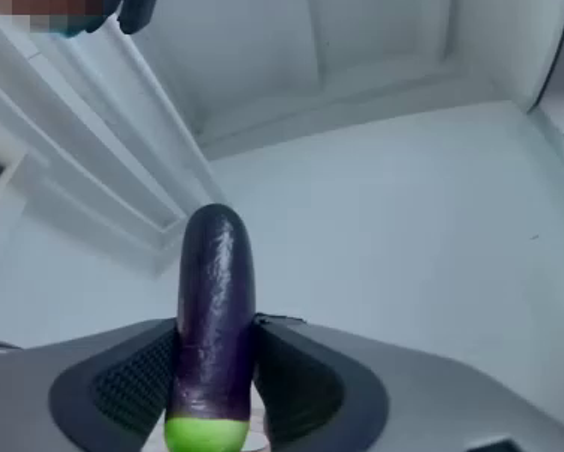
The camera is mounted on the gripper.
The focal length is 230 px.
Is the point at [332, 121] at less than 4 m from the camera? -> yes
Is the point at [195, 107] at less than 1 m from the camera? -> no
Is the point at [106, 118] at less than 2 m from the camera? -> yes
